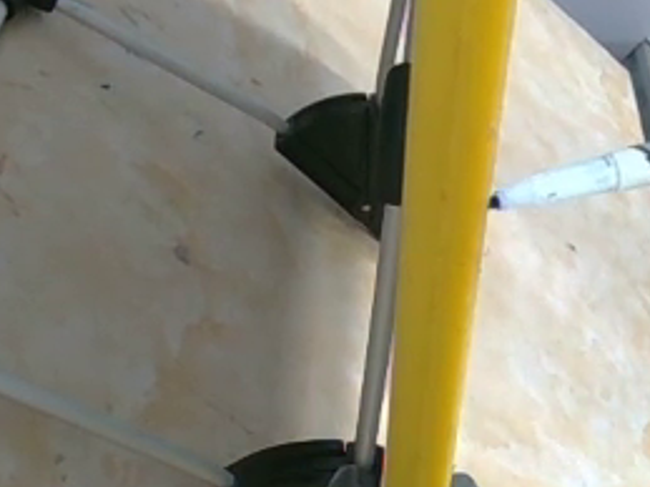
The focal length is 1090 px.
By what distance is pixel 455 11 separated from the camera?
0.244ft

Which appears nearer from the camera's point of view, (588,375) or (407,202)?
(407,202)

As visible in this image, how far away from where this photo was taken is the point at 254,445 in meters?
0.289

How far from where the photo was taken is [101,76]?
34.9cm

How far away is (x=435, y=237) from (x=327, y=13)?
1.359 ft

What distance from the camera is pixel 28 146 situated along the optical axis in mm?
307

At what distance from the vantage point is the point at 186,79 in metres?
0.378

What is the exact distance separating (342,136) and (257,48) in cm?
6.8

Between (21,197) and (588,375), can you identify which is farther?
(588,375)

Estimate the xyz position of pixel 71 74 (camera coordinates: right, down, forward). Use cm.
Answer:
(-7.5, -5.0, 33.9)

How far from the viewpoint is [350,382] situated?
0.334m

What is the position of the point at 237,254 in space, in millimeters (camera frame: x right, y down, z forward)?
(-26, 4, 337)

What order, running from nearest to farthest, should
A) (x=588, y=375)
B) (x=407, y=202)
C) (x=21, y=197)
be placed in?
(x=407, y=202) → (x=21, y=197) → (x=588, y=375)

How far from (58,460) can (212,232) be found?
4.20 inches

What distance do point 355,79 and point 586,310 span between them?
5.59 inches

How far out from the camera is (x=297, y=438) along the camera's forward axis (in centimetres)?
30.2

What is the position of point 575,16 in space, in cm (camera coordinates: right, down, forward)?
(18.7, -16.6, 80.9)

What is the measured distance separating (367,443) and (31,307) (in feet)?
0.322

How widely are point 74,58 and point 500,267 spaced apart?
7.54 inches

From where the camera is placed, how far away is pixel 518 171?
52.0 cm

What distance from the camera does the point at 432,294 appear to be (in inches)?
3.48

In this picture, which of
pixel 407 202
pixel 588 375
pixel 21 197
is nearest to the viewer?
pixel 407 202
